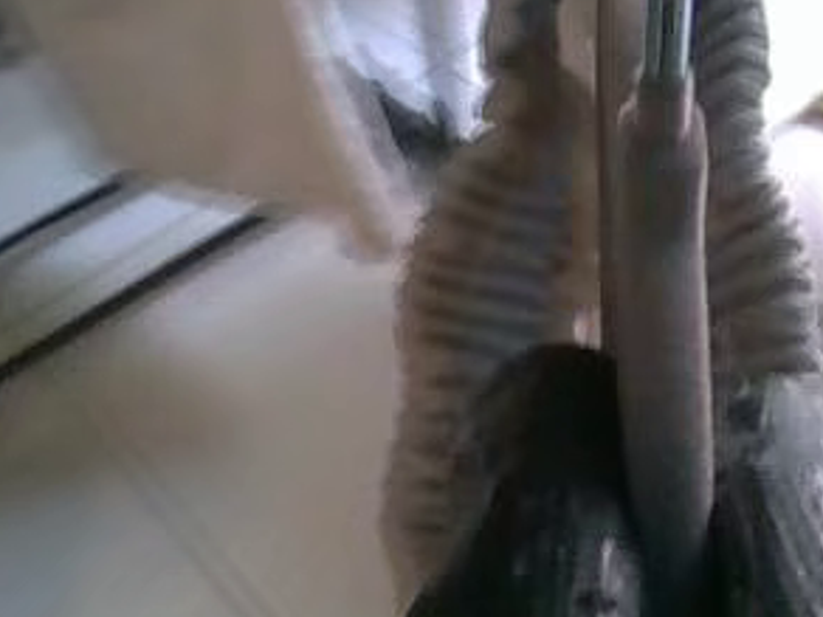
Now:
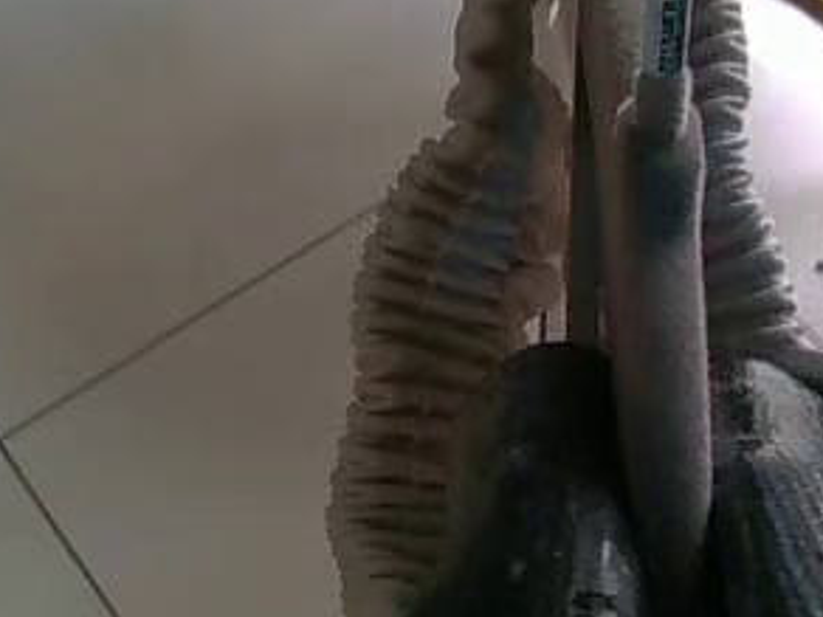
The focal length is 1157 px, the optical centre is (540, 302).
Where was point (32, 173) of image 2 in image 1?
[339, 470]
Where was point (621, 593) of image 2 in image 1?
on the gripper
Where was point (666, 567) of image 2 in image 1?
on the gripper
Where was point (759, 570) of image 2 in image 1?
on the gripper
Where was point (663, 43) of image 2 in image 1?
on the gripper
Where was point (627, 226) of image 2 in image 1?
on the gripper
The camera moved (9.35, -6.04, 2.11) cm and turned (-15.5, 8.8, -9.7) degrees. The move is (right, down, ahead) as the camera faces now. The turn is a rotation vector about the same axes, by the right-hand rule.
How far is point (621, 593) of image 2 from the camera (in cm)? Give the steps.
In image 1: it moves with the camera, so can't triangulate
Depth: about 6.2 cm
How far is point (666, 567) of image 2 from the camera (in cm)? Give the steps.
In image 1: it moves with the camera, so can't triangulate
Depth: about 6.8 cm
